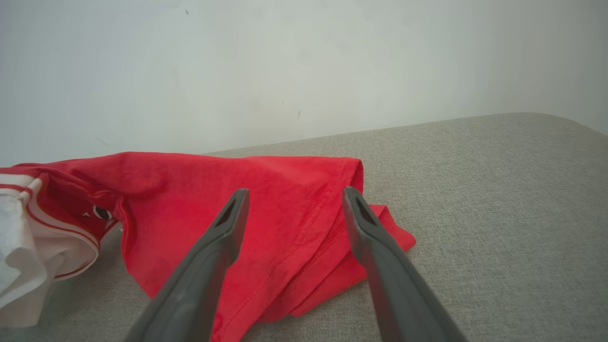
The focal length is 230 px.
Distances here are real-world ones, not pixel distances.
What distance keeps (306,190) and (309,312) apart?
8.2 cm

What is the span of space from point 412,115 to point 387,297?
52.7 cm

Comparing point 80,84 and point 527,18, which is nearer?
point 527,18

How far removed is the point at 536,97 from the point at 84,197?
754mm

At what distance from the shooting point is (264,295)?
0.139m

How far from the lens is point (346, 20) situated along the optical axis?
43.3 cm

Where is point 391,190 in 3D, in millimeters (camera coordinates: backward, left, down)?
(-236, -89, 21)

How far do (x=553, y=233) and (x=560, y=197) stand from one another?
5.2 cm

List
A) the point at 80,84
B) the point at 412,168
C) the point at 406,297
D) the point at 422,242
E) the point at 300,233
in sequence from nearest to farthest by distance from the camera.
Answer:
the point at 406,297, the point at 300,233, the point at 422,242, the point at 412,168, the point at 80,84

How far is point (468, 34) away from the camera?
426mm

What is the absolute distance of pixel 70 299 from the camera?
194 mm

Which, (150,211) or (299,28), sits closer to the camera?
(150,211)

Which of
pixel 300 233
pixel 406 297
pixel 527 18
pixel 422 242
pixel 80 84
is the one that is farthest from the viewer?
pixel 80 84

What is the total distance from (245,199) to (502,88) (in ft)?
1.976

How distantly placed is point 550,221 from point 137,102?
732 millimetres

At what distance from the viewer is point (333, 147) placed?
34.8 centimetres

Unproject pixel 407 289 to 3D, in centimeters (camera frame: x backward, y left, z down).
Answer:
(-6.2, -2.8, 3.2)

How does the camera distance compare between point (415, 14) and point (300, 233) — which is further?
point (415, 14)

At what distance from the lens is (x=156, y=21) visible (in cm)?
45.7

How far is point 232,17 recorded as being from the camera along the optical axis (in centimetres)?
44.4

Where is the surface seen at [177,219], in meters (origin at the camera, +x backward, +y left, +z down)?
(-0.192, 0.104, 0.041)

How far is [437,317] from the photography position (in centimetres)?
5.4

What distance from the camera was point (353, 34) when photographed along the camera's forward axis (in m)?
0.445
